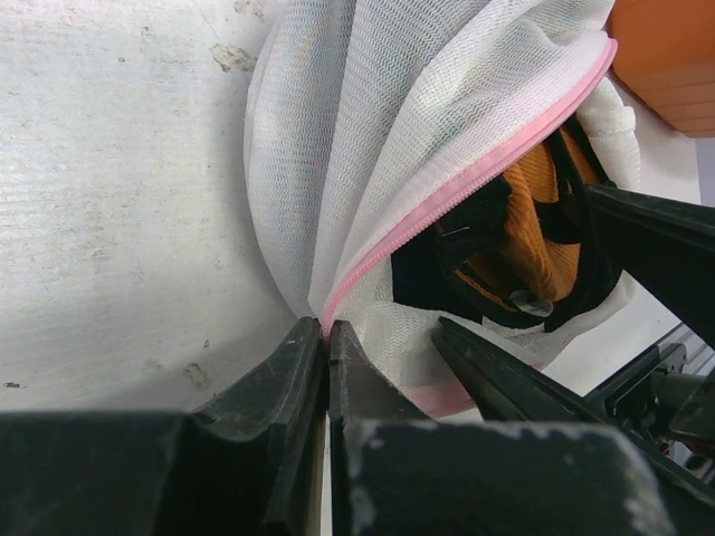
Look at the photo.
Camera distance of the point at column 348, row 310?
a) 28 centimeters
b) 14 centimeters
b) 14 centimeters
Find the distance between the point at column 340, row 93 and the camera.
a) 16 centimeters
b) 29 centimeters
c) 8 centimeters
a) 16 centimeters
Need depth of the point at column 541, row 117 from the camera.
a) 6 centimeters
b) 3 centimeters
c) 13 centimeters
c) 13 centimeters
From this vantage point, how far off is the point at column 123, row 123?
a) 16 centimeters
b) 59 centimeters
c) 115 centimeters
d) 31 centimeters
a) 16 centimeters
